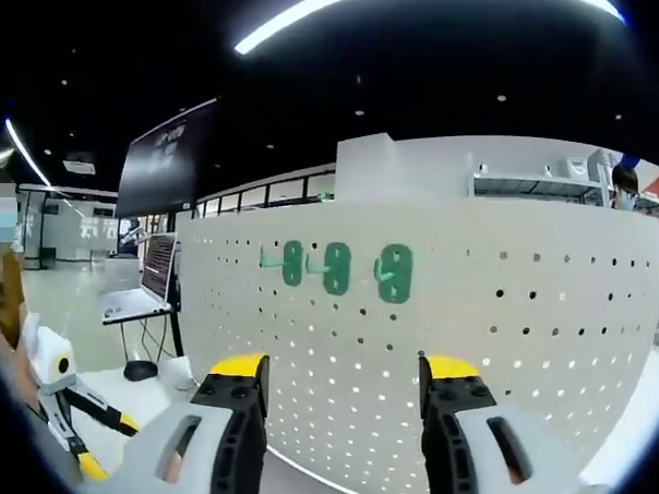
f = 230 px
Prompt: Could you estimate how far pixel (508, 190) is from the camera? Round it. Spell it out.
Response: Sixty-eight inches.

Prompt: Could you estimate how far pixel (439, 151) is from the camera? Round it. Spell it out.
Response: Ninety-one inches.

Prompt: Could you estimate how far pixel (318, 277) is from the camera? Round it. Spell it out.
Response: Eight inches.

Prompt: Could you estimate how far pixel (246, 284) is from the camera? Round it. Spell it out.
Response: Eleven inches.

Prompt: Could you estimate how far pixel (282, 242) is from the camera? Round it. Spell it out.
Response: Nine inches.

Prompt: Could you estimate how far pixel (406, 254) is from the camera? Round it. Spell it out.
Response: Six inches.

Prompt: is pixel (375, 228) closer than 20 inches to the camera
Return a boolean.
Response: True

